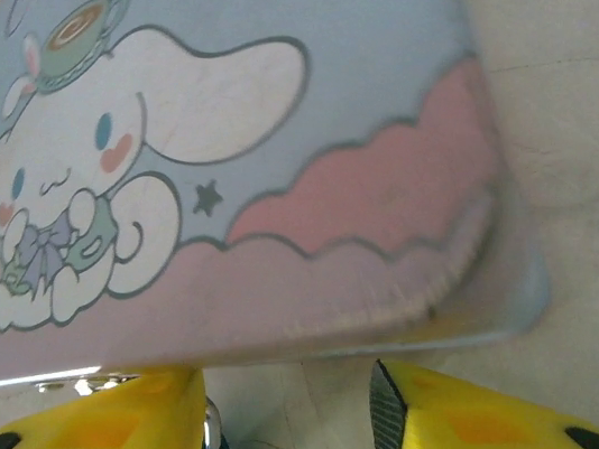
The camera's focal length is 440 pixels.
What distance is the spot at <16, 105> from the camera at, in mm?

~111 millimetres.

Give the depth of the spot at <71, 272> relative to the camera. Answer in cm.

~8.0 centimetres.

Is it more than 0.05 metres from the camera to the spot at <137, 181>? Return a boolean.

True

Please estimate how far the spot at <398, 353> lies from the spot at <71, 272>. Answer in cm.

~8.2 centimetres.

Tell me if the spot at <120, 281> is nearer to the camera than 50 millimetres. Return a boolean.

False

